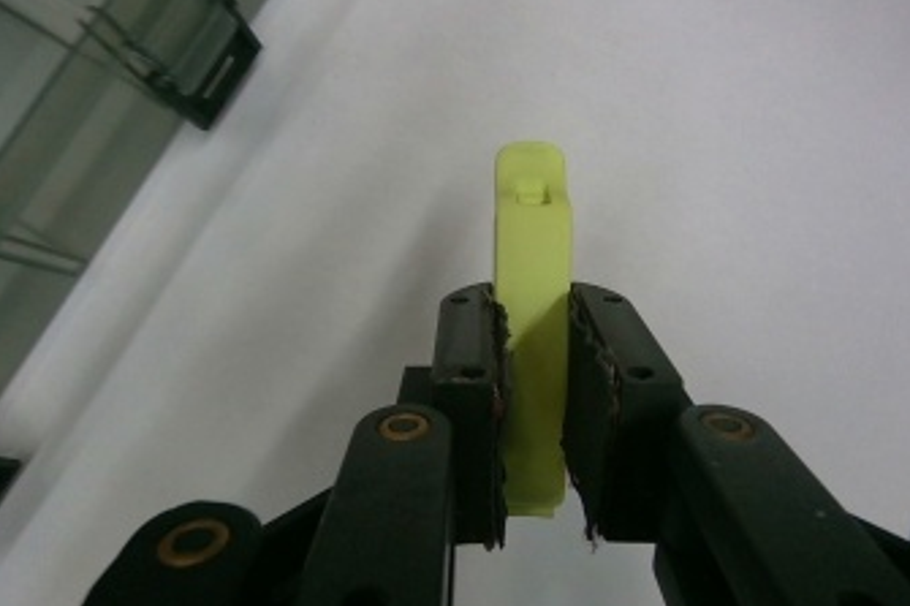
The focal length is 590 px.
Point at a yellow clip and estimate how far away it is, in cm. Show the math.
Position in the image: (533, 210)
Endpoints: (533, 142), (533, 514)
Apparent span = 514 - 142 = 372 px
Actual span ≈ 5.8 cm
Depth = focal length · actual span / apparent span = 590 · 5.8 / 372 = 9.2 cm
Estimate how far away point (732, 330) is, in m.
0.152
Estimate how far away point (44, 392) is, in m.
0.146
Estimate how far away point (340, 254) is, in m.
0.151
